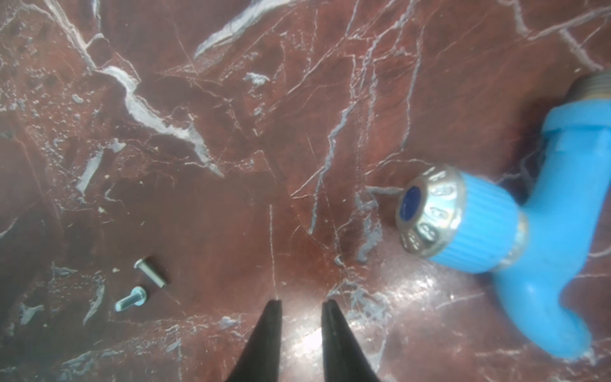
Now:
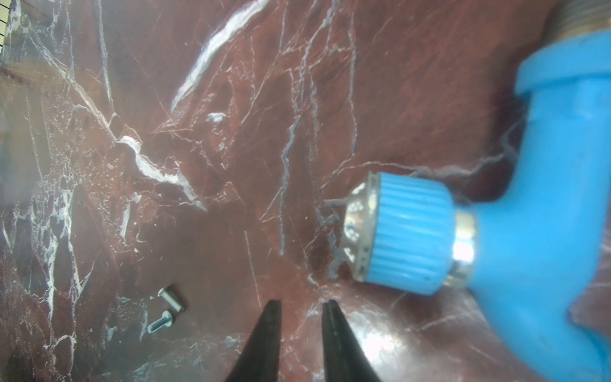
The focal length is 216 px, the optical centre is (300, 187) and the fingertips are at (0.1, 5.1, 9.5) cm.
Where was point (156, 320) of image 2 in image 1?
[124, 297]
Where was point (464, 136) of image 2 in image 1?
[495, 154]
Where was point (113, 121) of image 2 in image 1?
[96, 44]
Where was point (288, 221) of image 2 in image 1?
[324, 201]
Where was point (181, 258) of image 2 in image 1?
[173, 226]
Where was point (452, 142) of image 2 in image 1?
[485, 157]
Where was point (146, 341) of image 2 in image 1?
[95, 324]
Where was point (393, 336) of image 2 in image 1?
[408, 315]
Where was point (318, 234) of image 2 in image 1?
[353, 217]
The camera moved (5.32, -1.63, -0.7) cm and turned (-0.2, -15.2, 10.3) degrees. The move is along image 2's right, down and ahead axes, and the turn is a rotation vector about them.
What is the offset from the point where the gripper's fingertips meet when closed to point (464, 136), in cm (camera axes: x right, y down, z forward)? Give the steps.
In image 1: (495, 154)
Lens distortion: small
Corrected for the turn = (495, 154) rotated by (0.2, 15.2, -10.3) degrees = (621, 88)
Parallax in x = 621 - 464 = 157 px
Pixels from centre = 621 - 300 = 321 px
Depth = (focal length · move right - pixels from centre · move ahead) / parallax = (216 · 5.32 - 321 · (-0.7)) / 157 = (1149.12 - (-224.7)) / 157 = 1373.82 / 157 = 8.8 cm
Right of the camera ≈ 6.7 cm
Down from the camera ≈ -1.9 cm
From the fingertips = (right, down, depth) - fingertips = (6.7, -1.9, 8.8) - (0.1, 5.1, 9.5) = (6.6, -7.0, -0.7) cm
Between the fingers? no
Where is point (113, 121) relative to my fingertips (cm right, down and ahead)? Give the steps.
In image 1: (96, 44)
Lens distortion: small
Corrected for the turn = (96, 44) rotated by (0.2, 15.2, -10.3) degrees = (167, 97)
Parallax in x = 167 - 113 = 54 px
Pixels from centre = 167 - 300 = -133 px
Depth = (focal length · move right - pixels from centre · move ahead) / parallax = (216 · 5.32 - (-133) · (-0.7)) / 54 = (1149.12 - 93.1) / 54 = 1056.02 / 54 = 19.6 cm
Right of the camera ≈ -17.1 cm
Down from the camera ≈ -5.6 cm
From the fingertips = (right, down, depth) - fingertips = (-17.1, -5.6, 19.6) - (0.1, 5.1, 9.5) = (-17.2, -10.7, 10.1) cm
Between the fingers? no
